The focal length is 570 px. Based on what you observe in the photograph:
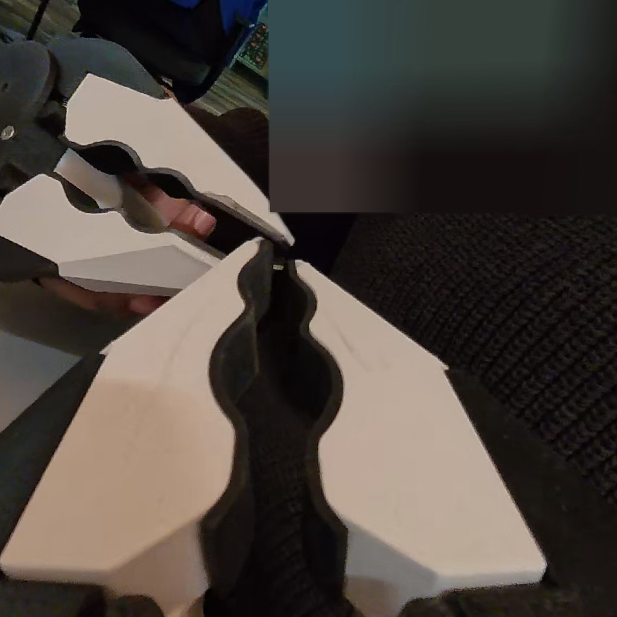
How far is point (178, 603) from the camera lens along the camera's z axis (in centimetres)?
6.9

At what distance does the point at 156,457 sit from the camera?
77 millimetres

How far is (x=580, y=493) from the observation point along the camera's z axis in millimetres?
75

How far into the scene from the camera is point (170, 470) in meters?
0.075

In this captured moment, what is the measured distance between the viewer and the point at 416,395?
0.089m

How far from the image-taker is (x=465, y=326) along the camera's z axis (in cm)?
19.7

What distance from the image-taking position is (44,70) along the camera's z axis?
0.653 ft

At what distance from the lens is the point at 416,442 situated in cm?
8.1

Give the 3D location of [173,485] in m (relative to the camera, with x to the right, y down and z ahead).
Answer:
(-0.018, 0.023, 0.073)

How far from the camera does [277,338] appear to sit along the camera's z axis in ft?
1.055
